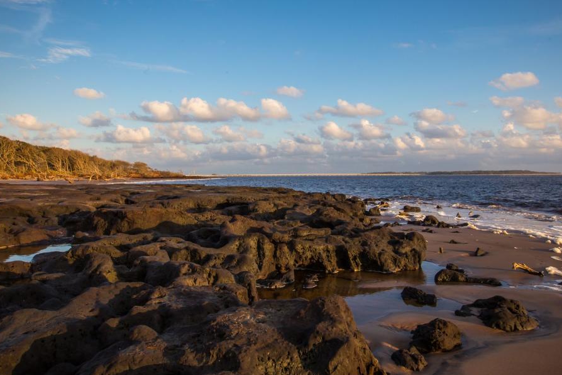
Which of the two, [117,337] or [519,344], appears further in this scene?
[519,344]

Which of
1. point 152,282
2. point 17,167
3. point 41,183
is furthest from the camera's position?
point 17,167

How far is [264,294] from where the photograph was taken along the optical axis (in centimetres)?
947

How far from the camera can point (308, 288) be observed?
32.7 feet

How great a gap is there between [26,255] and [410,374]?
11.6 meters

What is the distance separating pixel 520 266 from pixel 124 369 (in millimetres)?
10906

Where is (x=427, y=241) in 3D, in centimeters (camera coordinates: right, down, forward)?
(613, 225, 1589)

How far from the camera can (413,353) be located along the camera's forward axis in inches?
217

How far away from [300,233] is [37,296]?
7309 mm

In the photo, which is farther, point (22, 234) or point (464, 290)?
point (22, 234)

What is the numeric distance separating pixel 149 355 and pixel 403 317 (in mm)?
4968

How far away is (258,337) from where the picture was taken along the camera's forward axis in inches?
170

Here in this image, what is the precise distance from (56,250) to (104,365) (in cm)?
1057

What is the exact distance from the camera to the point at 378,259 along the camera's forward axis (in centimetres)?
1121

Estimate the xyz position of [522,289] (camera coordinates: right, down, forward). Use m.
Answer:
(5.79, 2.45, 8.99)

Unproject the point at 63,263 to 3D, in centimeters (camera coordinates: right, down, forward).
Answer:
(-487, 173, 914)

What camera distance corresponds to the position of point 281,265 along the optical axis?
428 inches

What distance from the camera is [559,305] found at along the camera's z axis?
7.81 m

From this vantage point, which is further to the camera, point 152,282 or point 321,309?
point 152,282

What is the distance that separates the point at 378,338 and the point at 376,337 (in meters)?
0.06

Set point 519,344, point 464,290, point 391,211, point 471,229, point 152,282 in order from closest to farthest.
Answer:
point 519,344, point 152,282, point 464,290, point 471,229, point 391,211

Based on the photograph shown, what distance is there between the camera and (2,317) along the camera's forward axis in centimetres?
615

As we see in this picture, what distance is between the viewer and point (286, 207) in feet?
60.8
